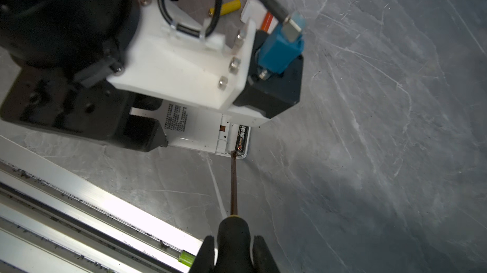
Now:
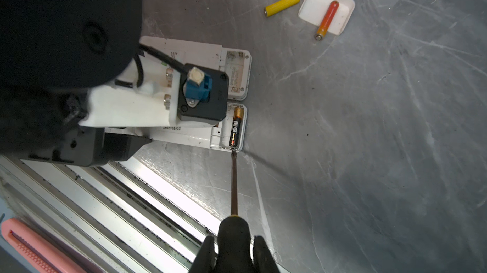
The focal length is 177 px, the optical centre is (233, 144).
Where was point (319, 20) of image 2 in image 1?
[259, 25]
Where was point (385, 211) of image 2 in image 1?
[331, 190]
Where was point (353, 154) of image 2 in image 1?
[300, 142]
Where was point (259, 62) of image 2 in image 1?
hidden
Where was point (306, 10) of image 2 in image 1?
[246, 15]
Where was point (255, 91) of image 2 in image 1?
hidden
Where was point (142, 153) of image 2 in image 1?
[72, 161]
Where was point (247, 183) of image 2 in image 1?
[204, 181]
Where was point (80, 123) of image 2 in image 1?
moved
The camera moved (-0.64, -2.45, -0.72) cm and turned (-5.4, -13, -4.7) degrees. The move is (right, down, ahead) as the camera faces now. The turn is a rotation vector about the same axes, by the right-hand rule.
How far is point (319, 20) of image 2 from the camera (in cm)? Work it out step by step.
In image 1: (259, 25)
Lens distortion: small, but non-square pixels can throw off triangulation
Depth ~ 21.5 cm
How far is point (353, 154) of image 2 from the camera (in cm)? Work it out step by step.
In image 1: (300, 142)
Lens distortion: small
Without the rotation = (300, 142) rotated by (5.4, 13, 4.7) degrees = (352, 132)
Shift in y = 132 - 154 = -22 px
Pixels from centre = 132 - 144 = -12 px
Depth = (focal length * move down - pixels from centre * move ahead) / shift = (177 * (-2.45) - (-12) * (-0.72)) / (-22) = (-433.65 - 8.64) / (-22) = -442.29 / (-22) = 20.1 cm
